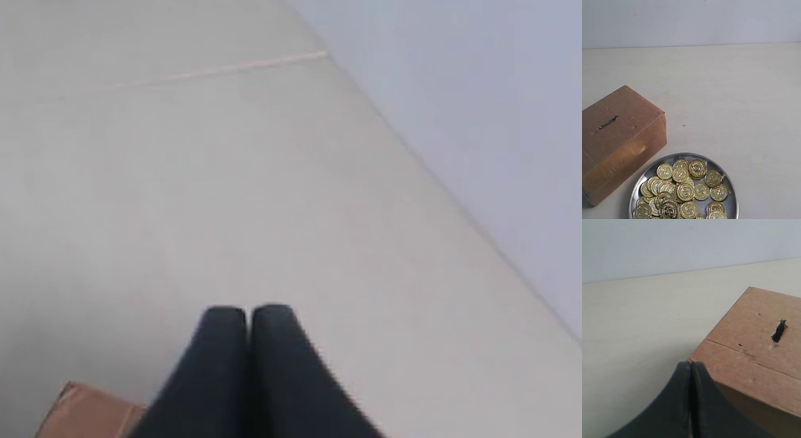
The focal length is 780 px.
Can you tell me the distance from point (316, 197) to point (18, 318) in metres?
0.32

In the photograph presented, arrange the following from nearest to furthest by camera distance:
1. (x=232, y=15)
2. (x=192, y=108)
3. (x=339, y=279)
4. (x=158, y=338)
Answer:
(x=158, y=338) → (x=339, y=279) → (x=192, y=108) → (x=232, y=15)

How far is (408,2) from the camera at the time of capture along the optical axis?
0.81m

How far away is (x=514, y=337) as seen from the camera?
74.7cm

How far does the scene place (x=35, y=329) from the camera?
632 mm

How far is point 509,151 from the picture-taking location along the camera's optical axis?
0.75 metres

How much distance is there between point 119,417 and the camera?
0.50 m

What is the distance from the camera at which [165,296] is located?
2.238 feet

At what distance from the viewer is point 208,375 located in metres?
0.10

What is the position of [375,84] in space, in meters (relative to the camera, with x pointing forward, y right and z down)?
(0.895, 0.097, -0.154)

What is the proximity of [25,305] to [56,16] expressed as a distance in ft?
1.36

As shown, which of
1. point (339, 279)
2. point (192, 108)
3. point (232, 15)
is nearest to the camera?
point (339, 279)

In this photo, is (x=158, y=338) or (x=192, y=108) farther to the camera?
(x=192, y=108)

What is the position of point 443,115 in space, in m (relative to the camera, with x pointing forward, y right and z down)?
(0.815, 0.158, -0.108)

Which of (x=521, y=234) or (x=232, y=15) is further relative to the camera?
(x=232, y=15)

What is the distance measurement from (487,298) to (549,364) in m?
0.08

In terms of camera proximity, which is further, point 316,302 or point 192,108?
point 192,108

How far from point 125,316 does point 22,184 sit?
0.574 ft

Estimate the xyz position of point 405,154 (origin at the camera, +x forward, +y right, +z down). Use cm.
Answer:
(88.4, 12.9, -7.2)

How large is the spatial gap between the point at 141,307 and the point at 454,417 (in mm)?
275

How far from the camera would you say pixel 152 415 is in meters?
0.09

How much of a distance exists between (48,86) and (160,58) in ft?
0.46

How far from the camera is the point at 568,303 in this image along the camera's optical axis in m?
0.75
